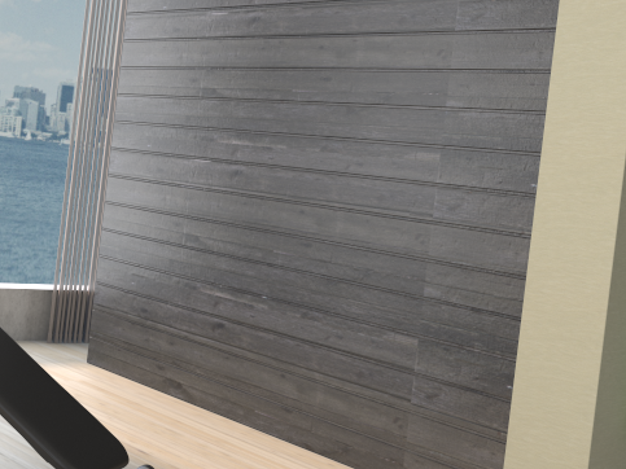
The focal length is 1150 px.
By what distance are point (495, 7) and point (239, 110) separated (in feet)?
4.22

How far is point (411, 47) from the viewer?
13.0ft

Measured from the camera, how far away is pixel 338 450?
162 inches

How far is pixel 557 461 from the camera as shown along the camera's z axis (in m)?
2.42

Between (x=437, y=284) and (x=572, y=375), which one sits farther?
(x=437, y=284)

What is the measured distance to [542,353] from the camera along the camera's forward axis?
2.46 m

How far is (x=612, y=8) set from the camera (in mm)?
2372

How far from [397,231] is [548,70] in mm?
767

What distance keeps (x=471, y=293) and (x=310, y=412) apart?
0.85 metres

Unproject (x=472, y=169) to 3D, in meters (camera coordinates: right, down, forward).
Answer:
(0.51, -0.21, 3.74)

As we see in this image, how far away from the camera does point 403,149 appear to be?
3956 millimetres

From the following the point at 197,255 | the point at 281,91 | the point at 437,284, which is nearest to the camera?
the point at 437,284

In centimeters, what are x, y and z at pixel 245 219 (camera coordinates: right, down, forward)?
(-27, -6, 455)

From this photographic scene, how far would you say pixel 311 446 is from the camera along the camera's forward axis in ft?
13.8

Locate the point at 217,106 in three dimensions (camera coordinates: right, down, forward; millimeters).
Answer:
(-396, -528, 4720)

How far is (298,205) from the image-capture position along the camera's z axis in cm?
433

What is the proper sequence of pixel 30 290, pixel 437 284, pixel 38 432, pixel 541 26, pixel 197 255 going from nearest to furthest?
pixel 38 432 < pixel 541 26 < pixel 437 284 < pixel 197 255 < pixel 30 290

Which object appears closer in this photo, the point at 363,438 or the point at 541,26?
the point at 541,26

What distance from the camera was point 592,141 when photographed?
239 centimetres

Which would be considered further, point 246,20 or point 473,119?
point 246,20

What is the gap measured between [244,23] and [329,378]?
1.48 meters

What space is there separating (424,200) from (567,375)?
1.53 meters

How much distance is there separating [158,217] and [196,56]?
2.36 ft
